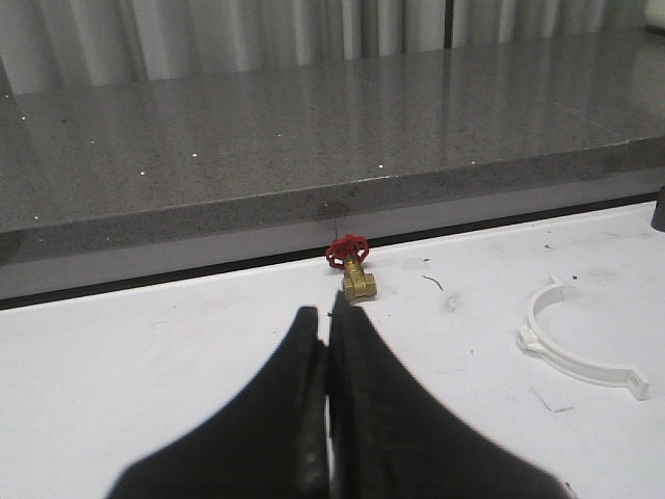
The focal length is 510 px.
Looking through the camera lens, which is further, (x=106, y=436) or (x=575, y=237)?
(x=575, y=237)

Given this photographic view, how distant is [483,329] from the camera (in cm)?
50.5

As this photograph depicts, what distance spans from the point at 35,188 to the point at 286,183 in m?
0.314

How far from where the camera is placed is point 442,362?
470 mm

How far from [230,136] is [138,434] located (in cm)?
45.6

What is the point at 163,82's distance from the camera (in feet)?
3.577

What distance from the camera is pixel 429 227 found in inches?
25.89

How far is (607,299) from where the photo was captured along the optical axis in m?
0.531

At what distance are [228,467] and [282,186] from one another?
54.5 cm

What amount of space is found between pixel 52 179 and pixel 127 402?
0.350 metres

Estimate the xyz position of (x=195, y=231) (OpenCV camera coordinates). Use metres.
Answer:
(-0.159, 0.006, 0.589)

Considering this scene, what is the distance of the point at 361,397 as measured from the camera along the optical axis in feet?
0.269

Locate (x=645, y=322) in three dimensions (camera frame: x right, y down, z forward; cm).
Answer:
(30.1, 9.3, 49.6)

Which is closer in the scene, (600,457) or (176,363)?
(600,457)

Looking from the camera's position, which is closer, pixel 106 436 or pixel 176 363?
pixel 106 436

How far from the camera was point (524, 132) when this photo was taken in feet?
2.287

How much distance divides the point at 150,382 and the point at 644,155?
0.638m

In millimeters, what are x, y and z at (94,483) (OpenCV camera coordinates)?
(-180, 193, 385)

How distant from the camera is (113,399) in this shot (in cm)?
45.6

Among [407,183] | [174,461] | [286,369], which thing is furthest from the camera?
[407,183]

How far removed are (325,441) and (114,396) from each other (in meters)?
0.442

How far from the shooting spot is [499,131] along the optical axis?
0.707m

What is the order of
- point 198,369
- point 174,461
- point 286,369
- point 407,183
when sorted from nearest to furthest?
point 174,461 < point 286,369 < point 198,369 < point 407,183
